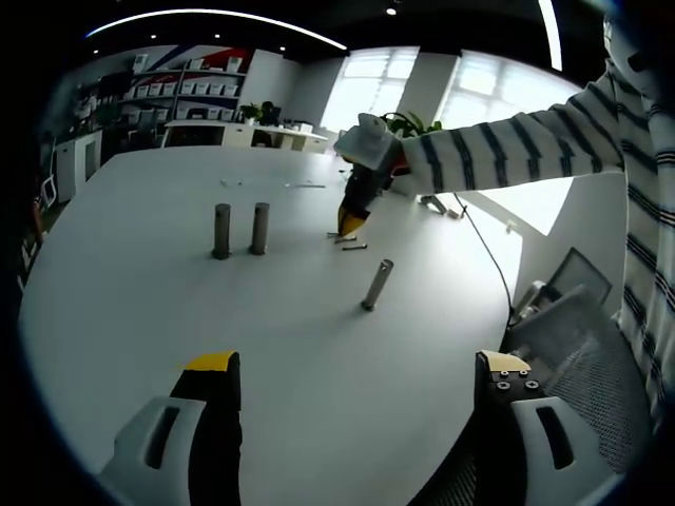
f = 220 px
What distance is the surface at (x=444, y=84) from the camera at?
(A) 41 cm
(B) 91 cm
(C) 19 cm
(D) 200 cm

(D)

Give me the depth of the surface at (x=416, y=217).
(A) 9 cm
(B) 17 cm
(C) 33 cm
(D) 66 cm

(D)

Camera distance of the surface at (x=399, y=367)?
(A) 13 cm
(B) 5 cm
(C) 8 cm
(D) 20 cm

(D)

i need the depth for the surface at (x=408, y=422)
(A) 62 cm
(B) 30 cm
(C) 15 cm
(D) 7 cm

(C)

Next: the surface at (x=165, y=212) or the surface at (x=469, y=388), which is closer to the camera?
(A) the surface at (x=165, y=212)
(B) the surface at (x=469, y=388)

(B)

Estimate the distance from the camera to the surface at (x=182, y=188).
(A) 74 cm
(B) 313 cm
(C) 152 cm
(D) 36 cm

(D)

